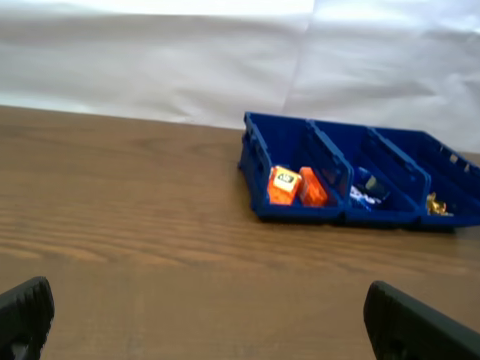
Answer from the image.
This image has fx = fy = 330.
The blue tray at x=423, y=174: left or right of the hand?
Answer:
Right, judging by the image.
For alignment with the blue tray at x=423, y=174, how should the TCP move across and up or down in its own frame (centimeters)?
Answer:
The gripper should go 24.4 cm right and 9.0 cm down.
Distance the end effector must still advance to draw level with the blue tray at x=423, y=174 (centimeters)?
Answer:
About 29.0 cm along the axis.
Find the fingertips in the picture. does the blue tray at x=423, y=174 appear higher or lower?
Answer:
In the picture, the blue tray at x=423, y=174 appears higher than the fingertips.
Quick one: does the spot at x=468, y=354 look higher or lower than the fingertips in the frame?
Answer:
The spot at x=468, y=354 is lower in the frame.
